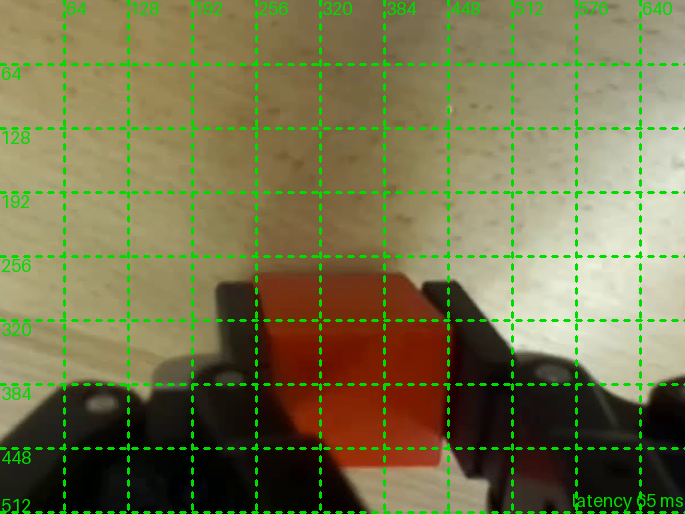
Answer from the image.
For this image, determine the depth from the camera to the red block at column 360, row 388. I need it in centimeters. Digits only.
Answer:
14.7
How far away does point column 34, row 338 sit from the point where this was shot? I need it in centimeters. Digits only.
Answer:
16.8
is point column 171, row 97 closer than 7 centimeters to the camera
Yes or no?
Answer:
no
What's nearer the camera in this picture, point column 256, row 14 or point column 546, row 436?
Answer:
point column 546, row 436
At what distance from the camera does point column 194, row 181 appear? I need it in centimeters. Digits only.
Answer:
16.6
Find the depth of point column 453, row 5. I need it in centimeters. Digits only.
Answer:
16.6
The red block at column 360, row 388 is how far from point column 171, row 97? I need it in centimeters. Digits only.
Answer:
6.7
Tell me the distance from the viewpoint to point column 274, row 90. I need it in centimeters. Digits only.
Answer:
16.4
